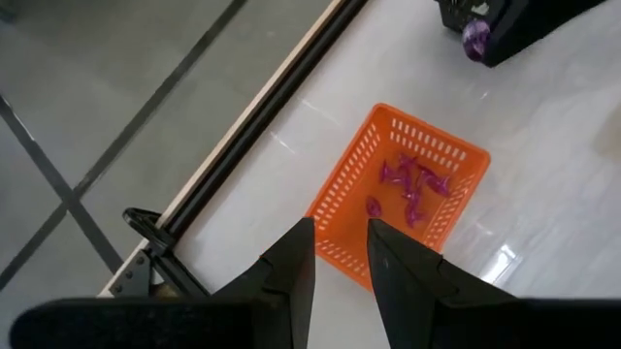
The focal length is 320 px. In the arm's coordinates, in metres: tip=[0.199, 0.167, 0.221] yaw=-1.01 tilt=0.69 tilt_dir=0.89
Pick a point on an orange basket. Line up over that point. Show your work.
Orange basket: pixel (393, 134)
Spot straight below the gripper: (382, 260)
Error right in the picture: about 0.020 m
Error up in the picture: about 0.127 m
Picture right, in the arm's axes = (cos(yaw), sin(yaw)) = (cos(-1.01), sin(-1.01)) = (0.532, -0.847)
Picture up, in the arm's axes = (-sin(yaw), cos(yaw)) = (0.847, 0.532)
Move = error right * picture right + error up * picture up = 0.020 * (0.532, -0.847) + 0.127 * (0.847, 0.532) = (0.118, 0.051) m
New position = tip + move = (0.199, 0.167) + (0.118, 0.051) = (0.317, 0.218) m
Length of the move = sqrt(0.118^2 + 0.051^2) = 0.129 m
Lined up before the move (within 0.02 m)? 0.129 >= 0.02, so no
